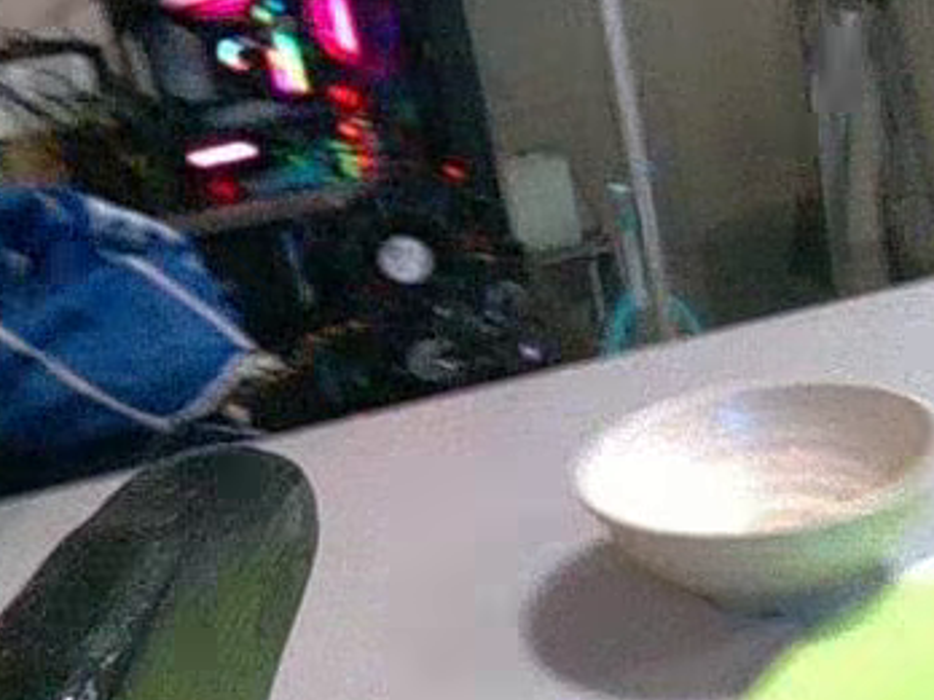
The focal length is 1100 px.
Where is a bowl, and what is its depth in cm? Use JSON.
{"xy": [755, 494], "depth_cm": 49.7}
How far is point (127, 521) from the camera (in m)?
0.079
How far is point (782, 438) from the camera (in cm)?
50.3
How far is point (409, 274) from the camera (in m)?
1.068
